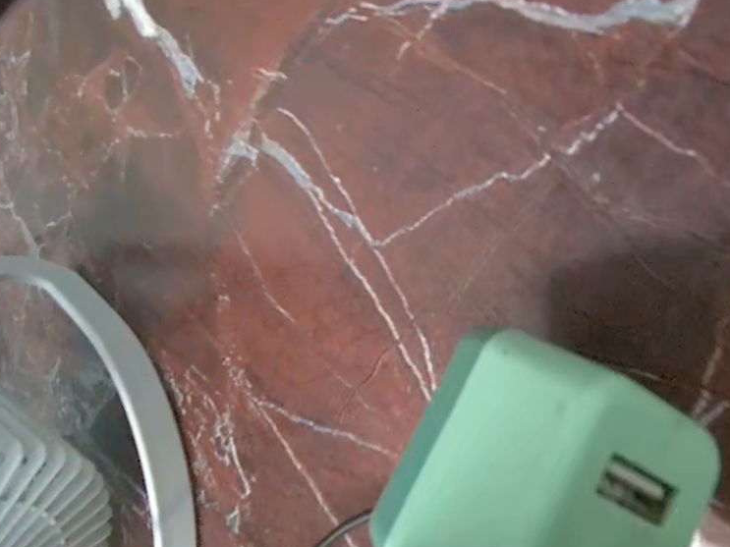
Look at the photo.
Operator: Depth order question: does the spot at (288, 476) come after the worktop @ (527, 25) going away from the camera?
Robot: yes
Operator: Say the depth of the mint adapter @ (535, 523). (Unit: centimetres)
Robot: 8.4
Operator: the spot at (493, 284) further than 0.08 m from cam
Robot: yes
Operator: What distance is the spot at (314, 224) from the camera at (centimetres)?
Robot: 17.5
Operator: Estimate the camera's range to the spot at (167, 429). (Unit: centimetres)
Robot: 23.4
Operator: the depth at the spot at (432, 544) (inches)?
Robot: 3.8
